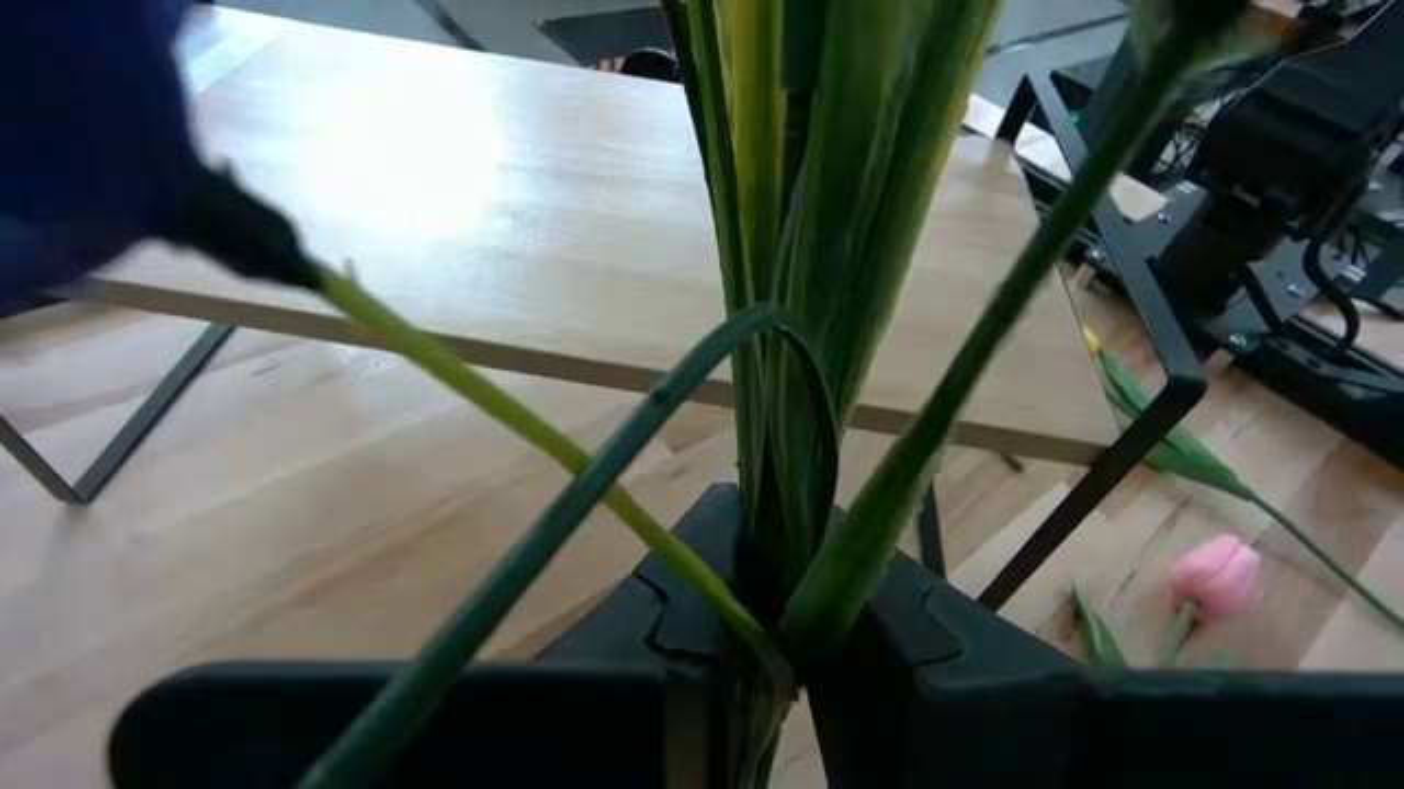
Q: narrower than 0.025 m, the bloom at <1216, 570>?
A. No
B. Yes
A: A. No
